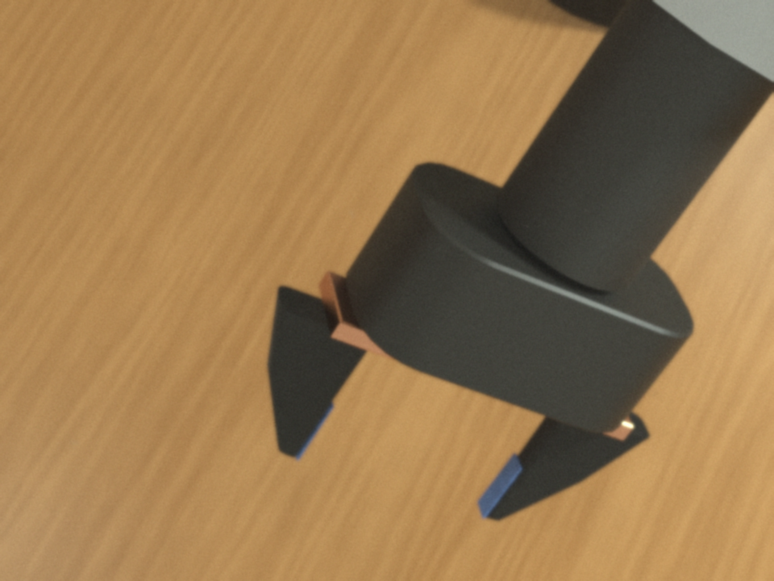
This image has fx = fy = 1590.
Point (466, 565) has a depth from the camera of 61.7 cm.
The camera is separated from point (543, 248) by 40.8 cm.
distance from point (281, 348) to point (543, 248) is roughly 7.5 cm
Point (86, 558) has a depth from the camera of 61.9 cm.
